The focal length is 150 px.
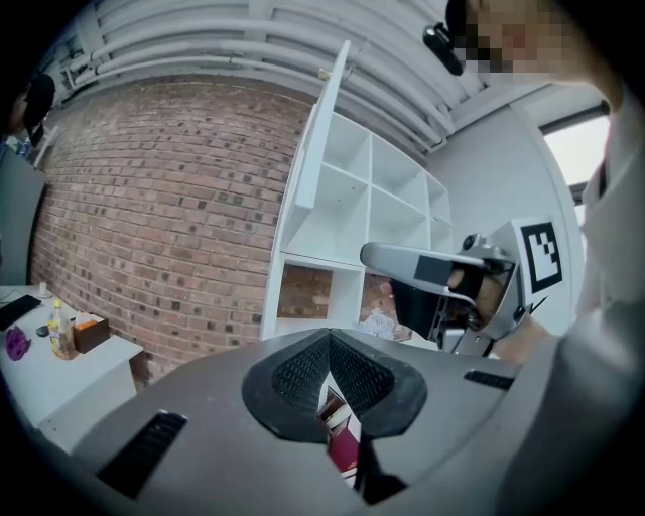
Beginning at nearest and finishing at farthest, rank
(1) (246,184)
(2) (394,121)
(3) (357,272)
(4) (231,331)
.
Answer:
1. (3) (357,272)
2. (4) (231,331)
3. (1) (246,184)
4. (2) (394,121)

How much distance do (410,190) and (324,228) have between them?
1.957 ft

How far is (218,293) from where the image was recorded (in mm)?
572

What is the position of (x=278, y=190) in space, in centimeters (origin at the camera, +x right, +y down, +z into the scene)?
(-23.0, -32.5, 70.6)

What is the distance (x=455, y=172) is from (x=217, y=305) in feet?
6.487

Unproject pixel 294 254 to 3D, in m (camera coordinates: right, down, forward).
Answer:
(-0.082, -0.004, 0.409)

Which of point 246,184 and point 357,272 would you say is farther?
point 246,184

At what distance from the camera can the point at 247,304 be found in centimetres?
61.6

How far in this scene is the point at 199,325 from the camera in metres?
0.523

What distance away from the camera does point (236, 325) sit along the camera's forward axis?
58.8 centimetres

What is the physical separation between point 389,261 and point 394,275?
0.013 meters

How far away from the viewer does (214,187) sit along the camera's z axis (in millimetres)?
586

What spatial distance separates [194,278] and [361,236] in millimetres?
718

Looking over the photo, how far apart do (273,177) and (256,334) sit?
2.497 feet

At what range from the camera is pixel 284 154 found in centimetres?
72.8

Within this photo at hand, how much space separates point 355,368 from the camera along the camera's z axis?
77 mm

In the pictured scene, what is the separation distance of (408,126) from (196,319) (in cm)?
196.4

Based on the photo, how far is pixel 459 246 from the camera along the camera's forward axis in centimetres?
97.6

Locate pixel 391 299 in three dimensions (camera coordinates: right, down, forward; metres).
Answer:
(0.077, 0.051, 0.163)

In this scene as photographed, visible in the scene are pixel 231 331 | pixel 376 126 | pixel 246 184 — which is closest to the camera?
pixel 231 331

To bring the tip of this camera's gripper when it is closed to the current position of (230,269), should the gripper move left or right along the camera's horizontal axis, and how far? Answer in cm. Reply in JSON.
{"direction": "left", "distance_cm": 42.1}

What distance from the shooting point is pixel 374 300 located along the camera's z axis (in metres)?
0.879

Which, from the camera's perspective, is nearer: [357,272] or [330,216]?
[357,272]

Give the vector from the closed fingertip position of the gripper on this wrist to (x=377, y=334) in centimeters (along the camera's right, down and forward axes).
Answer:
(13.0, 15.2, 25.2)

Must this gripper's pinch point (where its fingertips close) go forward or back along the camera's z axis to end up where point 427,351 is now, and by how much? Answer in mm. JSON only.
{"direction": "back", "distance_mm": 44}

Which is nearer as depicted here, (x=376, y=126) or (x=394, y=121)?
(x=394, y=121)

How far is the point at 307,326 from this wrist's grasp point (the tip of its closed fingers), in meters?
0.512
